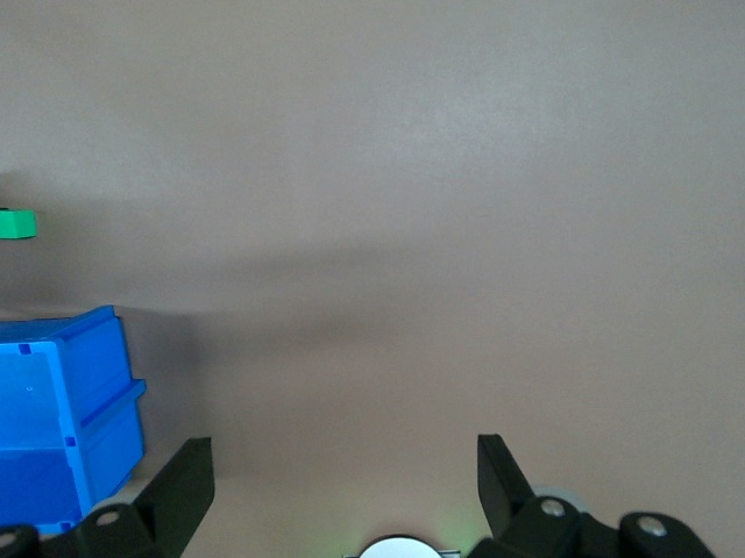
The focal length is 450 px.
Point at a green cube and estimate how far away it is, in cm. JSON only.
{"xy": [18, 222], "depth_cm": 57.5}
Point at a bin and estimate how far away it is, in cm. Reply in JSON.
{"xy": [64, 420], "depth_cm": 51.3}
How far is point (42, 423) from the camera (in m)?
0.677
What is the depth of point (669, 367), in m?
0.618
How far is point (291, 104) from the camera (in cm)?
56.1
